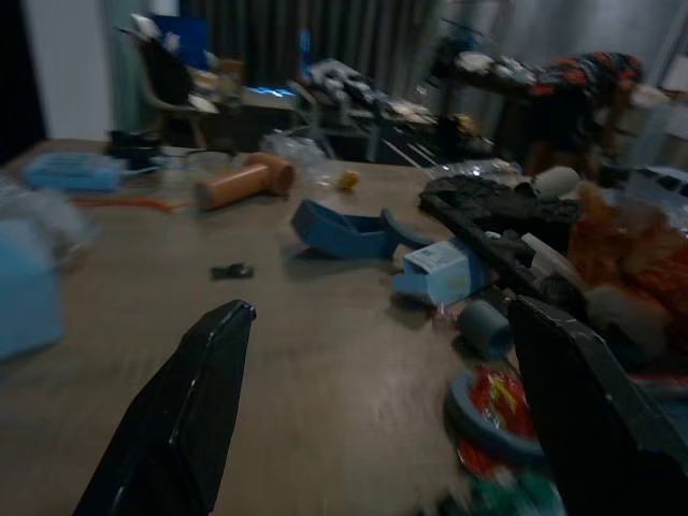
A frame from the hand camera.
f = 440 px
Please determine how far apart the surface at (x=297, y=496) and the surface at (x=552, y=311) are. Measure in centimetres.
16.0 centimetres
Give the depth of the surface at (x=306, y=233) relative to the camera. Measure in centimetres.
40.0 centimetres
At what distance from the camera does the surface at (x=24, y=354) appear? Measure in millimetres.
264 millimetres
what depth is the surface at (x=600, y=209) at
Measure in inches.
14.9 inches
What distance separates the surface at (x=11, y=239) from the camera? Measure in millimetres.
251 millimetres
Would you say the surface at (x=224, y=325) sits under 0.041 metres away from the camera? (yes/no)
no
